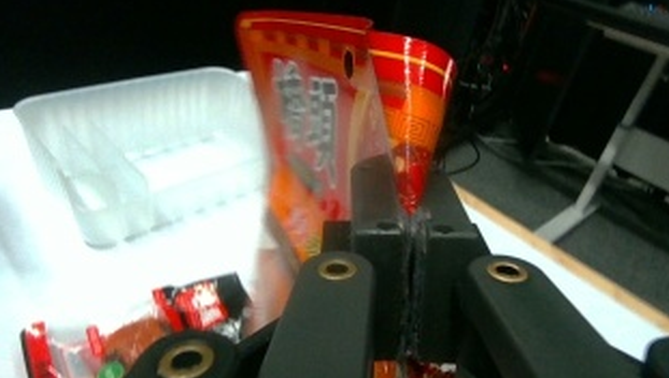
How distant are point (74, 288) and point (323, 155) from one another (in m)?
0.346

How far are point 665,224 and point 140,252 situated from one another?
2.025 meters

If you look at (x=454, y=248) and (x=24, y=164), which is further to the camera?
(x=24, y=164)

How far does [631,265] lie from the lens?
61.86 inches

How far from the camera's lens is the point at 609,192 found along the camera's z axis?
189.7 centimetres

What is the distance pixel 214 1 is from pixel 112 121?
954mm

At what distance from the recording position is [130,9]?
3.944ft

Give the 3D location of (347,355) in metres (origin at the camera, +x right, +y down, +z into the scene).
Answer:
(0.002, 0.020, 0.055)

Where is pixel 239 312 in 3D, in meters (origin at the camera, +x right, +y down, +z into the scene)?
(-0.075, 0.098, 0.375)

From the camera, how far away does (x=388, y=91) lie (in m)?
0.097

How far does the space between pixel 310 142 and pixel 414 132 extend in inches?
1.85

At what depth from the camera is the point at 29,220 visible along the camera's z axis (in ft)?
1.455

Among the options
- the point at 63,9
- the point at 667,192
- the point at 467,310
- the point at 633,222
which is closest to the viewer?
the point at 467,310

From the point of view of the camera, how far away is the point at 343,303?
0.213 ft

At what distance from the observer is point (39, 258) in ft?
1.340

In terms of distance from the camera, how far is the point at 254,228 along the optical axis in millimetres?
483

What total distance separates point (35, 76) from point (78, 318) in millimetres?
1025

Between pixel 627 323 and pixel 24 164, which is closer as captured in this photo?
pixel 627 323

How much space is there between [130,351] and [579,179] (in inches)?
81.30

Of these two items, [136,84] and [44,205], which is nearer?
[44,205]

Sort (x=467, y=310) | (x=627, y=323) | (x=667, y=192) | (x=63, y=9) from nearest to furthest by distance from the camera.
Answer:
(x=467, y=310) < (x=627, y=323) < (x=63, y=9) < (x=667, y=192)

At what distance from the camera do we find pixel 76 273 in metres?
0.402

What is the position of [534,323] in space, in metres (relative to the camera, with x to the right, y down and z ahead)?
(0.026, 0.018, 0.061)
